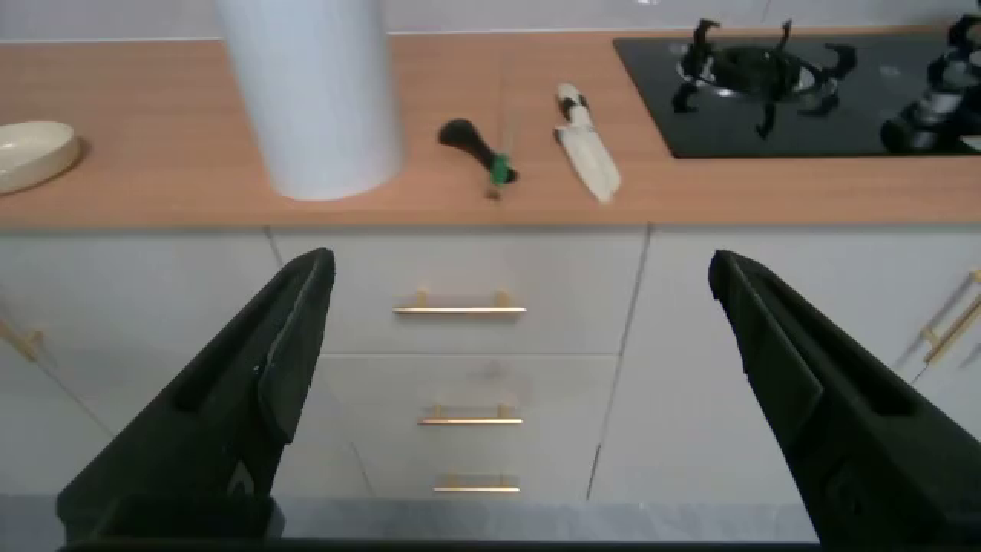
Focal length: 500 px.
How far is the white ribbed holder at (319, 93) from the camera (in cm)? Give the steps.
Physical span ≈ 13.4 cm
Endpoints: (243, 105), (392, 82)
Span in pixels = √((392 - 243)² + (105 - 82)²) = 151 px
Depth = focal length × physical span / span in pixels = 500 × 13.4 / 151 = 44.4 cm
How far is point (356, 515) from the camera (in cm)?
98.8
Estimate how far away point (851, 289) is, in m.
0.543
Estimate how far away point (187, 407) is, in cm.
8.2
